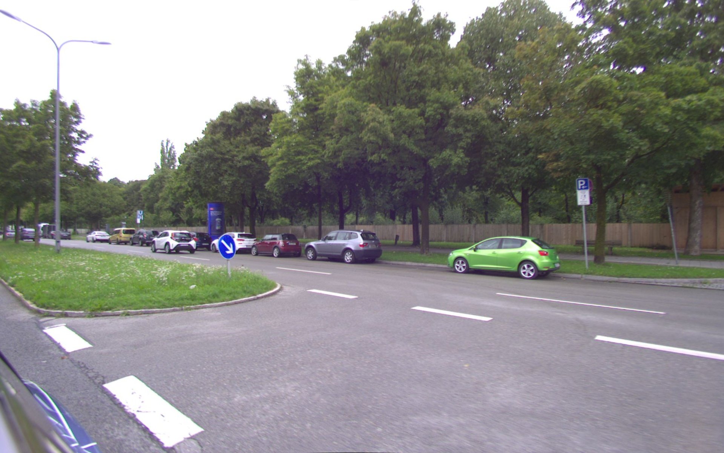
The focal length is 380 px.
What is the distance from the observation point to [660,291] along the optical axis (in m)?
10.2

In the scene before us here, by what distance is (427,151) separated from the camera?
59.6 feet

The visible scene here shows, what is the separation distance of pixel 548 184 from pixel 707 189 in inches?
270

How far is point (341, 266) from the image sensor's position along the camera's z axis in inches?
663

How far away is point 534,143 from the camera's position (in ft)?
60.9

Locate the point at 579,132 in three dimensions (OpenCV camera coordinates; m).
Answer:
(7.74, -3.13, 13.04)

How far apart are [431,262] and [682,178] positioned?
525 inches

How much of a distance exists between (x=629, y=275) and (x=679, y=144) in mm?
4833

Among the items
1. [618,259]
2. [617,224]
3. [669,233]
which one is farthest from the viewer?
[617,224]

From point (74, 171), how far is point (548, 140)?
25.0 m

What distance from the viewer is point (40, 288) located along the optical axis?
747cm

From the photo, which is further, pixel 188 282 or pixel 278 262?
pixel 278 262

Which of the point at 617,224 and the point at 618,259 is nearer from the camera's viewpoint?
the point at 618,259

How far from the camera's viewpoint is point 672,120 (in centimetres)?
1242

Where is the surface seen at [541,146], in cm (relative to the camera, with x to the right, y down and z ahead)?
(922, -380, 1875)

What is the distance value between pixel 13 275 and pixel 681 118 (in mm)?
19641

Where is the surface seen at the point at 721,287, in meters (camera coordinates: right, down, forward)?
(10.67, 1.77, 10.99)

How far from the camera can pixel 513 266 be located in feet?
42.8

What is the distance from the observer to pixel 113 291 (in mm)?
7357

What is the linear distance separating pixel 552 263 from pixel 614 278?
226 cm

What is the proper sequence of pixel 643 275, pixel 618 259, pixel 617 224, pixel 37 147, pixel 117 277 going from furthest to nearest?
pixel 617 224 → pixel 37 147 → pixel 618 259 → pixel 643 275 → pixel 117 277

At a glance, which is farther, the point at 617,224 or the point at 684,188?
the point at 617,224

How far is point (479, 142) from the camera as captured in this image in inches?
727
